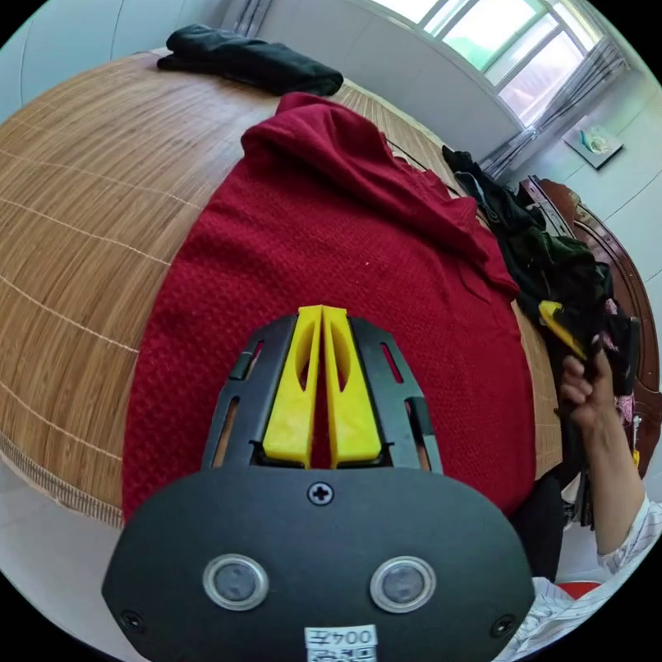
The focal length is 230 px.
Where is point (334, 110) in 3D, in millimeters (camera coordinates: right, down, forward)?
(9, -321, 244)

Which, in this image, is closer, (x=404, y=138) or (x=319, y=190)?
(x=319, y=190)

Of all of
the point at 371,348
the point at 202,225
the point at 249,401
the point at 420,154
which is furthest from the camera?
the point at 420,154

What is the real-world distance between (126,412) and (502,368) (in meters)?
0.43

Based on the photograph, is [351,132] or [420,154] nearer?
[351,132]

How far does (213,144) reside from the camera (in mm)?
202

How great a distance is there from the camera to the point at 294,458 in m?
0.06

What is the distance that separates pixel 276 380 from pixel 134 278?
0.448 ft

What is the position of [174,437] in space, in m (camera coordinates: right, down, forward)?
(-0.085, 0.060, 0.103)

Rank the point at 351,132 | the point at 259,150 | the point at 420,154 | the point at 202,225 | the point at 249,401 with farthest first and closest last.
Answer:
the point at 420,154
the point at 351,132
the point at 259,150
the point at 202,225
the point at 249,401

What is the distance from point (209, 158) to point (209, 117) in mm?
129

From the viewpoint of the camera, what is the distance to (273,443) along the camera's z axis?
6.5 centimetres

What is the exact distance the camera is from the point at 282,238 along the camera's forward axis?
0.602ft

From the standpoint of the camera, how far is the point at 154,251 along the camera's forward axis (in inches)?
5.43

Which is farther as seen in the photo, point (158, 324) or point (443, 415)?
point (443, 415)

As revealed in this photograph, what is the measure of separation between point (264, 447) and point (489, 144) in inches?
101.62

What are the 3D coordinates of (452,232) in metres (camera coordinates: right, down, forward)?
(0.193, -0.152, 0.316)

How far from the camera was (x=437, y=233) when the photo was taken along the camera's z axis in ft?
1.03

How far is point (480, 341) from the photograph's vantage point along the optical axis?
288 millimetres

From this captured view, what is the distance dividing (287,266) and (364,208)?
15.5 centimetres

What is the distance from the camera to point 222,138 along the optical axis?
0.693 feet

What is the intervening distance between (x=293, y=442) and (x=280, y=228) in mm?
176

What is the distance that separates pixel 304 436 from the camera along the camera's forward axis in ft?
0.22
